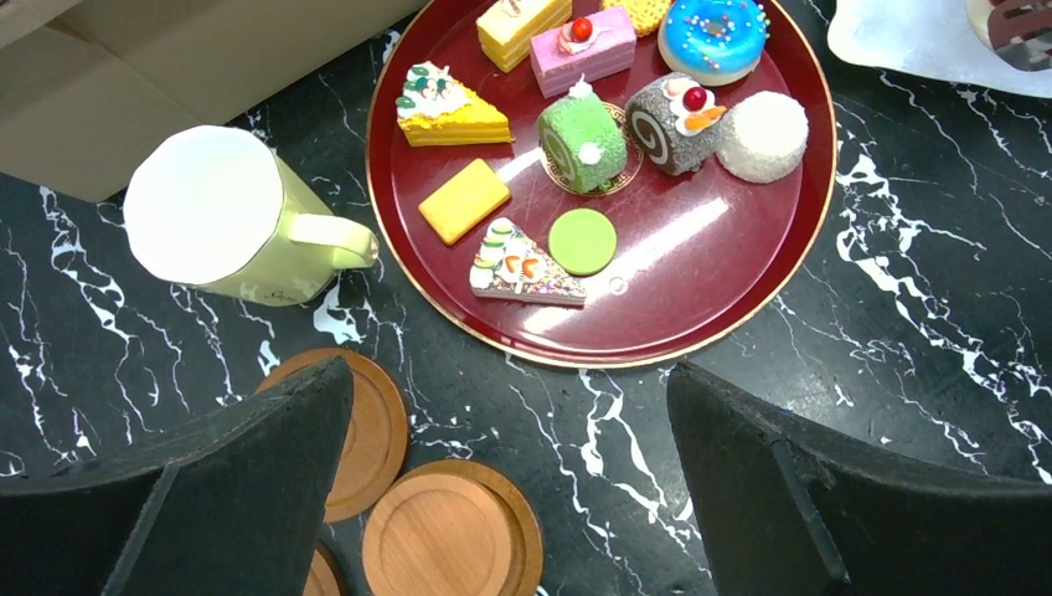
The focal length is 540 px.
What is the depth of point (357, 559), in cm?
33.8
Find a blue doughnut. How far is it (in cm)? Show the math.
Pixel: (713, 30)
Edges: (663, 37), (767, 37)
Size in pixels = 767 − 663 = 104 px
True size ≈ 6.6 cm
Distance = focal length × true size / size in pixels = 540 × 6.6 / 104 = 34.3 cm
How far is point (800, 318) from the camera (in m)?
0.341
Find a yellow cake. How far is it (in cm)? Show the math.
Pixel: (447, 117)
Edges: (453, 79), (455, 144)
Size in pixels = √((455 − 453)² + (144 − 79)²) = 65 px
True size ≈ 4.2 cm
Distance = focal length × true size / size in pixels = 540 × 4.2 / 65 = 34.9 cm
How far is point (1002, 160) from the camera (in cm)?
34.8
